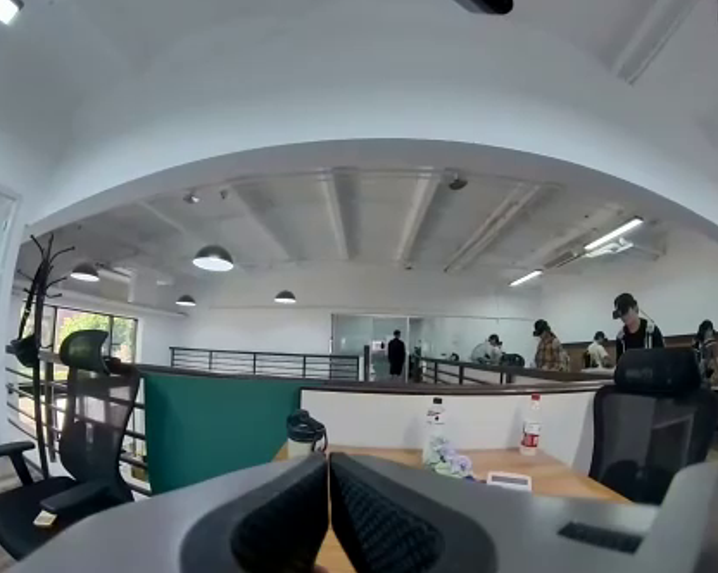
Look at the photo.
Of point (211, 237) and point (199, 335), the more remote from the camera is point (199, 335).
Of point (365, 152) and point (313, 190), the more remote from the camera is point (313, 190).
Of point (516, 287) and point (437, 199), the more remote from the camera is point (516, 287).
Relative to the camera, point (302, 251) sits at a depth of 16.5 ft.
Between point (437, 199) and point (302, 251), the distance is 8.6 ft.
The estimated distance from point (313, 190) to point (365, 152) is 8.3 ft.
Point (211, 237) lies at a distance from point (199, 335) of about 7.2 ft.
